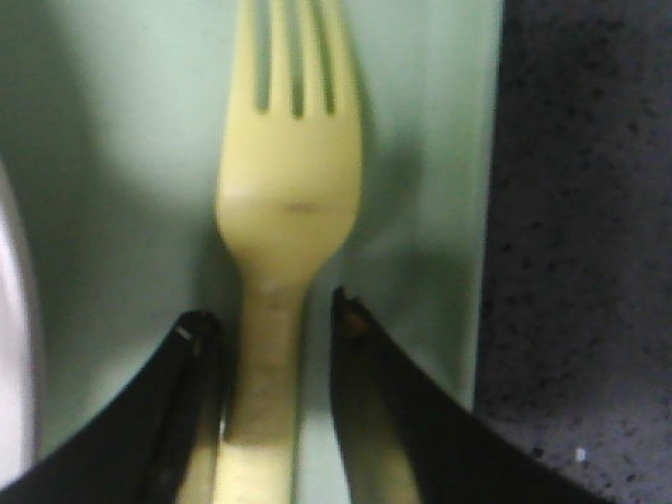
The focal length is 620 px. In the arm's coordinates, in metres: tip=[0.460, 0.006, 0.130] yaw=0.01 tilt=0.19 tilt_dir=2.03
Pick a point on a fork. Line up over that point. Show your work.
Fork: at (288, 179)
Spot straight below the gripper: (277, 356)
Error right in the image ≈ 0.003 m
Error up in the image ≈ 0.033 m
Image right, in the arm's axes = (cos(yaw), sin(yaw)) = (cos(0.01), sin(0.01)) = (1.000, 0.010)
Image up, in the arm's axes = (-sin(yaw), cos(yaw)) = (-0.010, 1.000)
Move = error right × image right + error up × image up = 0.003 × (1.000, 0.010) + 0.033 × (-0.010, 1.000) = (0.003, 0.033) m
Target = tip + move = (0.460, 0.006) + (0.003, 0.033) = (0.463, 0.039) m
Distance to move = √(0.003² + 0.033²) = 0.033 m
Lined up to begin with (within 0.02 m)? 0.033 ≥ 0.02, so no
